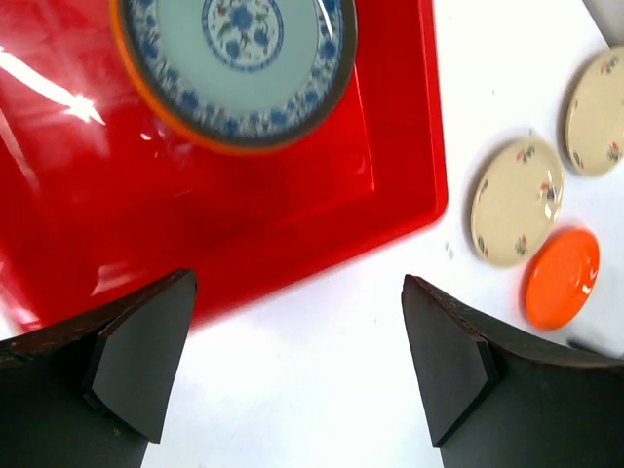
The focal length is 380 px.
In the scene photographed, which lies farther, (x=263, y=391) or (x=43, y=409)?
(x=263, y=391)

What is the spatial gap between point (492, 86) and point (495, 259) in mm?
196

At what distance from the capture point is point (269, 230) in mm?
319

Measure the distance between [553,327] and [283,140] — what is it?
19.90 inches

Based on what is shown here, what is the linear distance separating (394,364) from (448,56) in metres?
0.330

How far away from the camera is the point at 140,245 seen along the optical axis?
28.0cm

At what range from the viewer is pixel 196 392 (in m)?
0.339

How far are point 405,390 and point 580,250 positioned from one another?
325 millimetres

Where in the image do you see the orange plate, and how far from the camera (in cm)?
[563, 278], 54.1 cm

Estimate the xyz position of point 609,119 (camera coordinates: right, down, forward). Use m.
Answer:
(0.383, -0.152, 0.487)

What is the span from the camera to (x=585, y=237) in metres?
0.530

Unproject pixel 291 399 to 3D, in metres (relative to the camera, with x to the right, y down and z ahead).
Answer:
(-0.021, 0.165, 0.389)

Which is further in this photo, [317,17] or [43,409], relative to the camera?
[317,17]

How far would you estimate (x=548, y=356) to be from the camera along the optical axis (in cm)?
6.9

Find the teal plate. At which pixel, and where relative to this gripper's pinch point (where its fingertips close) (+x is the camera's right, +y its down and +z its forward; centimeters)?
[239, 58], offset (-4.0, -13.1, 9.4)

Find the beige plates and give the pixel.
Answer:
(518, 200)

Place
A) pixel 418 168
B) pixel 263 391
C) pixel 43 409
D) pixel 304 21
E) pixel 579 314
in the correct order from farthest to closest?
pixel 579 314, pixel 263 391, pixel 418 168, pixel 304 21, pixel 43 409

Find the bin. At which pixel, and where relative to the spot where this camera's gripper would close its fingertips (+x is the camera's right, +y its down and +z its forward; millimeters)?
(292, 224), offset (-10, -27, 176)

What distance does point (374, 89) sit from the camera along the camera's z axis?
12.05 inches

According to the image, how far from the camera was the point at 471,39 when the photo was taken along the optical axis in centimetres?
36.5

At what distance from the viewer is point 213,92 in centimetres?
24.1
